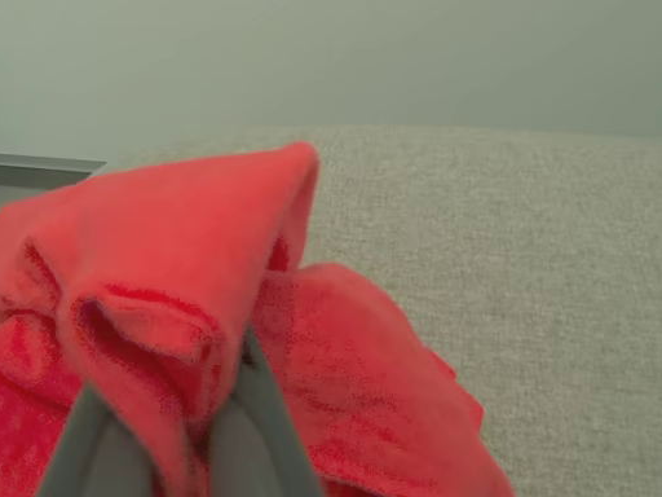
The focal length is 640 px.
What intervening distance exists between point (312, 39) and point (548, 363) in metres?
0.45

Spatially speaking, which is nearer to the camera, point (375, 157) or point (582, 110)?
point (375, 157)

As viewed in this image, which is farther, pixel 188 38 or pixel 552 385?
pixel 188 38

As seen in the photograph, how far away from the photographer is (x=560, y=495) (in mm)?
201

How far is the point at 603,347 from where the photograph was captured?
23.6 cm

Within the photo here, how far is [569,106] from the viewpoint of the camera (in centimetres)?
61.8

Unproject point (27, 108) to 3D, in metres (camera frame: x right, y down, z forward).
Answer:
(-0.361, -0.172, 0.706)

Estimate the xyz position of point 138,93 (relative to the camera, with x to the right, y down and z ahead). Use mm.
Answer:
(-207, -172, 670)

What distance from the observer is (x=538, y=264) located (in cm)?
26.3

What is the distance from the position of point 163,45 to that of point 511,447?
53.7 cm

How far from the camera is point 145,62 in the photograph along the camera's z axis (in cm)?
64.2

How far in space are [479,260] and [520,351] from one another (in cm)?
4.2

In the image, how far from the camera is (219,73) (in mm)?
640

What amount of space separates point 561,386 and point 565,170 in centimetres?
11.6

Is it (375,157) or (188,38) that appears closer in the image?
(375,157)

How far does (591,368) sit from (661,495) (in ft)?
0.14

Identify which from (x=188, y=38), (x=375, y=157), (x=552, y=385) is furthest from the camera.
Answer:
(x=188, y=38)

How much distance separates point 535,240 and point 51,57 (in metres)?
0.58

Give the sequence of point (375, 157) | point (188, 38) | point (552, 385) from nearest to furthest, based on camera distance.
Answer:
point (552, 385) → point (375, 157) → point (188, 38)

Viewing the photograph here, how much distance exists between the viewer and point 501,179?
0.30 metres

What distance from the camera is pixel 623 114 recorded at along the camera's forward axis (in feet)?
2.03

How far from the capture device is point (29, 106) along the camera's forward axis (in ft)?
2.32

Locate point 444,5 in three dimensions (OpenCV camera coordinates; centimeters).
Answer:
(9.1, -20.3, 56.6)
